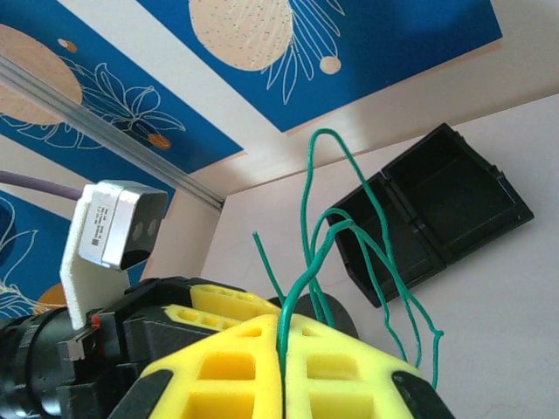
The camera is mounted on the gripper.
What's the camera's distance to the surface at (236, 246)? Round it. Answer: 0.88 m
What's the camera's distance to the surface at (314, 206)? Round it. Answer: 0.76 m
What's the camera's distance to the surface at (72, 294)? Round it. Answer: 0.17 m
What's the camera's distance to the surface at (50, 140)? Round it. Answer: 0.79 m
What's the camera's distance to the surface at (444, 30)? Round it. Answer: 0.47 m
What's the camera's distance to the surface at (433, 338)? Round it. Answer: 0.45 m
